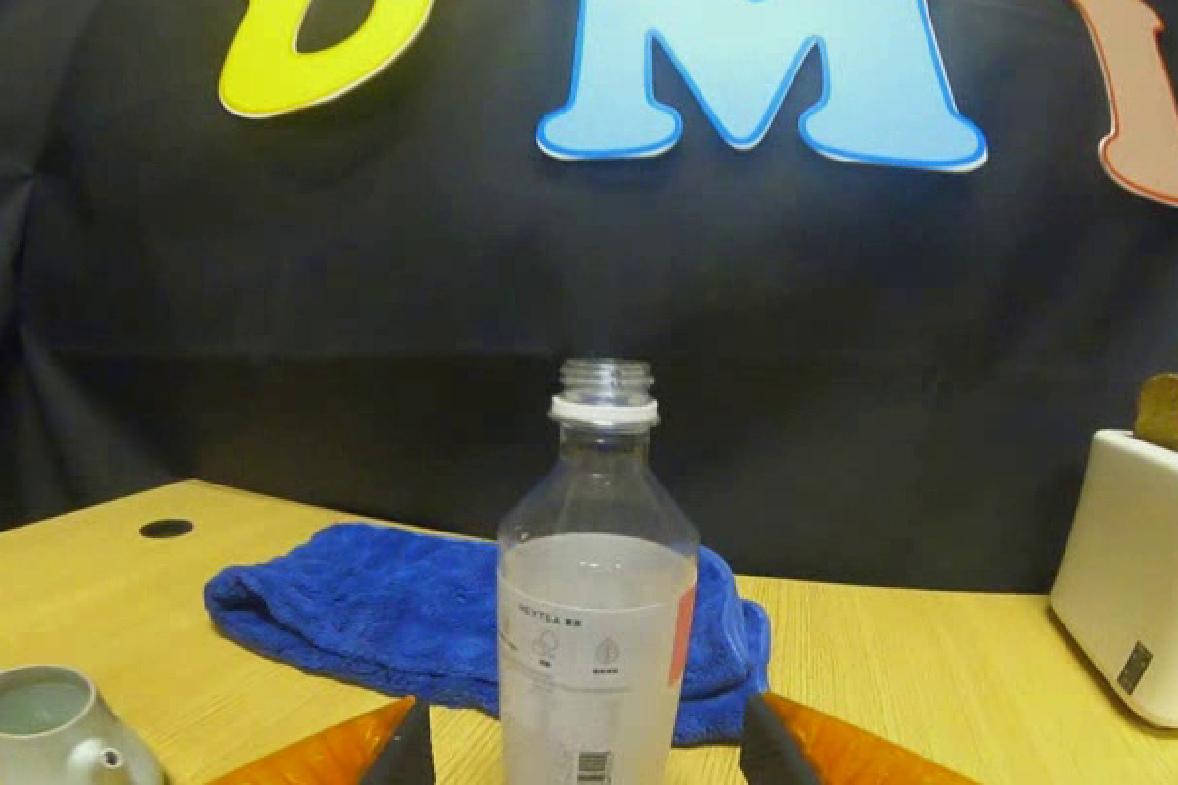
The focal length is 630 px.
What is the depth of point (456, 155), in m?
0.49
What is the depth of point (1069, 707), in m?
0.26
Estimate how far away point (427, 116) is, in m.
0.49
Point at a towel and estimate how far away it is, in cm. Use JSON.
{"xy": [372, 607], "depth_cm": 35.8}
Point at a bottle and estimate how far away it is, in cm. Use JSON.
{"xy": [599, 539], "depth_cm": 16.6}
